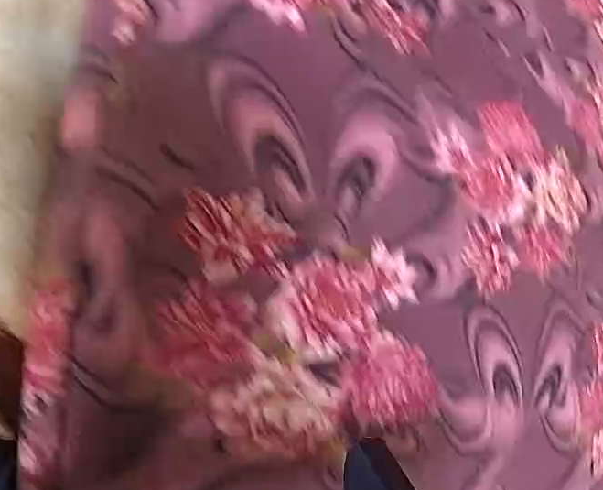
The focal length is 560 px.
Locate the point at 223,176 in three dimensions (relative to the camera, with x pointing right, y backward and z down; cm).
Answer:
(-1.6, -11.5, -1.4)

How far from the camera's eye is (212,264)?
0.116 m

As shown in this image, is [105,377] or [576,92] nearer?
[105,377]

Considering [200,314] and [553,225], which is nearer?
[200,314]

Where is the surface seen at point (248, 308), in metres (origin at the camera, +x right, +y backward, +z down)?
(-0.011, -0.121, 0.014)

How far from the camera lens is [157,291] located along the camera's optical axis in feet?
0.359

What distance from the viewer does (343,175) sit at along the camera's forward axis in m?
0.131

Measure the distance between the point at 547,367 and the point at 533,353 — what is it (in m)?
0.011

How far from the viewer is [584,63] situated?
19.3cm

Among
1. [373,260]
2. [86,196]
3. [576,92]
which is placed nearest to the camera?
[86,196]

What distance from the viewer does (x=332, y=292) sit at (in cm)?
13.2

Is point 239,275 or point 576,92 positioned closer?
point 239,275

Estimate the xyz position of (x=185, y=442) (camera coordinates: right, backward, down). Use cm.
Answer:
(-2.5, -11.6, 4.3)

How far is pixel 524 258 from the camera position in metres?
0.170

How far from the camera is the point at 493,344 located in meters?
0.163

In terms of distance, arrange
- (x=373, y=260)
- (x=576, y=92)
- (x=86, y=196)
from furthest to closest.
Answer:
(x=576, y=92) → (x=373, y=260) → (x=86, y=196)

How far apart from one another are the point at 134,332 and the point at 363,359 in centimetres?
5.9

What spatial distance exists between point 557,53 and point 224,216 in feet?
0.477

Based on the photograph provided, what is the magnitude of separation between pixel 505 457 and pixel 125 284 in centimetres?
13.8

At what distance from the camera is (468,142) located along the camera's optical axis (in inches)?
6.03

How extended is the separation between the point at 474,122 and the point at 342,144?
4.8 cm

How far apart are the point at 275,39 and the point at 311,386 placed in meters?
0.080

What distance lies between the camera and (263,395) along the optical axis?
12.6 centimetres
